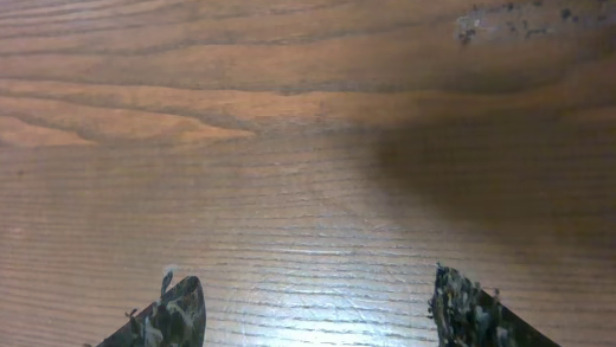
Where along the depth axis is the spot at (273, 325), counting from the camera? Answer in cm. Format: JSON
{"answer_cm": 18.3}
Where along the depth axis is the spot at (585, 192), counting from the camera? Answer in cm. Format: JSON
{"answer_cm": 15.0}
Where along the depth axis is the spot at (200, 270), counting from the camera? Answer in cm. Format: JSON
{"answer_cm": 19.7}
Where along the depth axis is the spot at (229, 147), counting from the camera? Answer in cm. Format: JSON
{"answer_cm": 19.9}
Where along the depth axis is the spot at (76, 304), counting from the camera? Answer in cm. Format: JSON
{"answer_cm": 21.9}
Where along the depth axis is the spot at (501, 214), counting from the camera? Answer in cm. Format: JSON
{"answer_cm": 15.8}
